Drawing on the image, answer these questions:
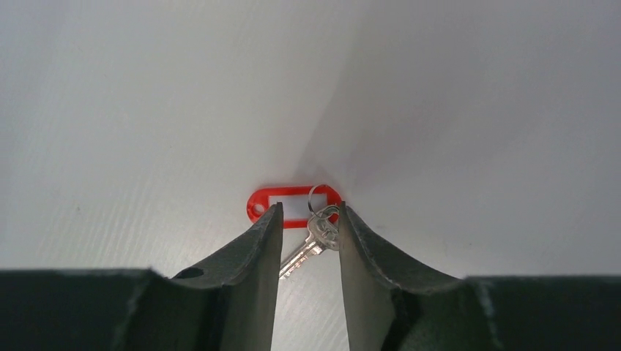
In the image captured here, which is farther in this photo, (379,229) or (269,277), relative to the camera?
(379,229)

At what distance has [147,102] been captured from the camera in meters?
0.160

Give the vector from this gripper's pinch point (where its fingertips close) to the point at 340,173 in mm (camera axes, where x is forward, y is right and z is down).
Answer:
(13, 15, -18)

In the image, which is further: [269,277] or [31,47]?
[31,47]

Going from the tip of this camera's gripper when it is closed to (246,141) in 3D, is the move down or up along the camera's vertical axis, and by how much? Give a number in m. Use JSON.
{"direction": "up", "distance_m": 0.034}

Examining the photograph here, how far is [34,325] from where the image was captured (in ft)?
0.098

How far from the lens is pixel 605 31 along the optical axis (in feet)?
0.479

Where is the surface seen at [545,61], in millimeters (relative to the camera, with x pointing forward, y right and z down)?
(149, 111, -55)

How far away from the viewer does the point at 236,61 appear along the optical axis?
155 millimetres

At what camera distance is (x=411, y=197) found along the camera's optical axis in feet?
0.537

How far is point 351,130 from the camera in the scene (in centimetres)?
15.9

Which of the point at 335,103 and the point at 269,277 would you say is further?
the point at 335,103

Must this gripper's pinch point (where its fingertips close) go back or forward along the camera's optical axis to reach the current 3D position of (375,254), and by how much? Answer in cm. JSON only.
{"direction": "back", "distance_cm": 6.1}

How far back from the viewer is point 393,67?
15.2 centimetres

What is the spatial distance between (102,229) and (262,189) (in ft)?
0.307

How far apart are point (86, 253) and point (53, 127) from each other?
71 mm

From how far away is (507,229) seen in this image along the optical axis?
0.541 feet

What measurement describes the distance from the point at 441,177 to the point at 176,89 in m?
0.142

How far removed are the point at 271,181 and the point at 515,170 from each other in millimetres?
125

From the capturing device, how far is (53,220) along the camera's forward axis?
173mm

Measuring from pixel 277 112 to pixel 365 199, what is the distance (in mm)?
63

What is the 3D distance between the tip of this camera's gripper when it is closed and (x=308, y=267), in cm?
4.1

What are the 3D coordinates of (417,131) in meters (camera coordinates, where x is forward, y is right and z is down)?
(0.157, 0.052, -0.022)

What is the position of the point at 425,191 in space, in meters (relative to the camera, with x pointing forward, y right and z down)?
(0.163, 0.058, 0.008)

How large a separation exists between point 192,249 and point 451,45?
16.9 centimetres
